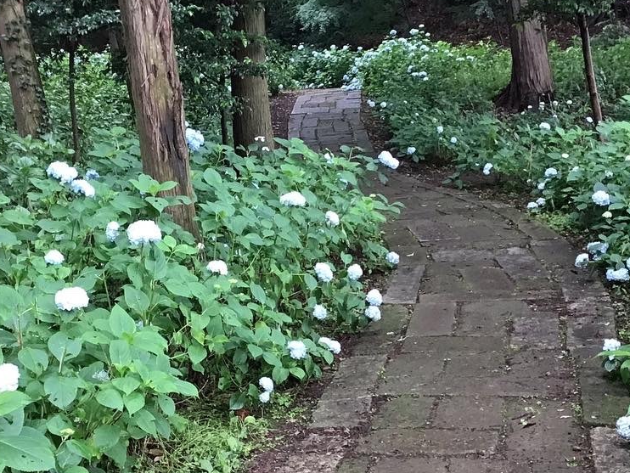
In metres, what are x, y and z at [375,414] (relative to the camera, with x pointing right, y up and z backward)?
(0.22, -0.65, -2.92)

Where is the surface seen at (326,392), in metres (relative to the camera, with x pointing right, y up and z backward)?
(0.04, -0.62, -3.15)

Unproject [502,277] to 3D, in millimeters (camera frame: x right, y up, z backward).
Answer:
(1028, -225, -4416)

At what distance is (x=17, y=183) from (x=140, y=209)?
1162mm

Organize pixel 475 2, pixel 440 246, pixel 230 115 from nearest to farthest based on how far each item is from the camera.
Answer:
pixel 440 246
pixel 230 115
pixel 475 2

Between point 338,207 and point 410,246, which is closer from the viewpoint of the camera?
point 338,207

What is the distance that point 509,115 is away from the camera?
8.63m

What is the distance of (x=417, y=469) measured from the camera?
2507mm

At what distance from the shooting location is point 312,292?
3.67 m

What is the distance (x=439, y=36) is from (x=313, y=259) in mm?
13901

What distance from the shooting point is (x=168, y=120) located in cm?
342

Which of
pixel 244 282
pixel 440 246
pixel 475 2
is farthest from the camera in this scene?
pixel 475 2

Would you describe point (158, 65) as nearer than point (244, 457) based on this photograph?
No

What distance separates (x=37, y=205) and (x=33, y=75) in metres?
3.01

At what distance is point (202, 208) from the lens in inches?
140

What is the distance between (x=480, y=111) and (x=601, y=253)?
16.1ft

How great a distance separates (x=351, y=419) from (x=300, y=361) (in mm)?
414

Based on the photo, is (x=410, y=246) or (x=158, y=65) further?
(x=410, y=246)

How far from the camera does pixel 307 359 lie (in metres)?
3.23

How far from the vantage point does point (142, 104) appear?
3.38 m

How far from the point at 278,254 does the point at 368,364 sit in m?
0.61

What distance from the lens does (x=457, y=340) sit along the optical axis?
11.7 ft

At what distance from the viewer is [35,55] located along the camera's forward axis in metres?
6.19
